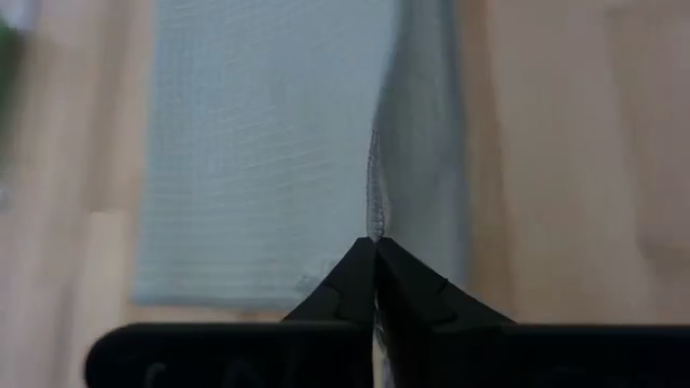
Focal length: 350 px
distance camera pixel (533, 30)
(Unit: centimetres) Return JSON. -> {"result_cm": 16.2}
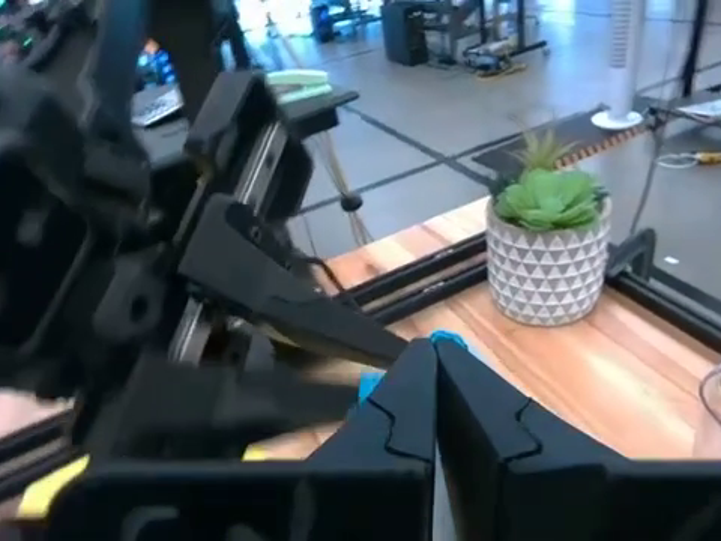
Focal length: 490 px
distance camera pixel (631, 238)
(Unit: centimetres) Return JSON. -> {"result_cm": 58.4}
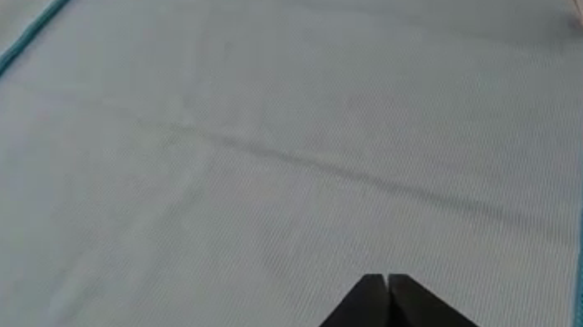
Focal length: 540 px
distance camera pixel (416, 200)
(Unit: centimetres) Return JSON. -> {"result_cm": 21.1}
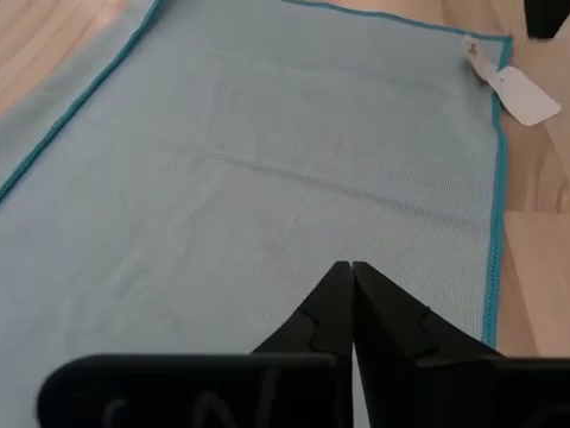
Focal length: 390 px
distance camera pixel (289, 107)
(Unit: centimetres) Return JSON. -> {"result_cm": 26.3}
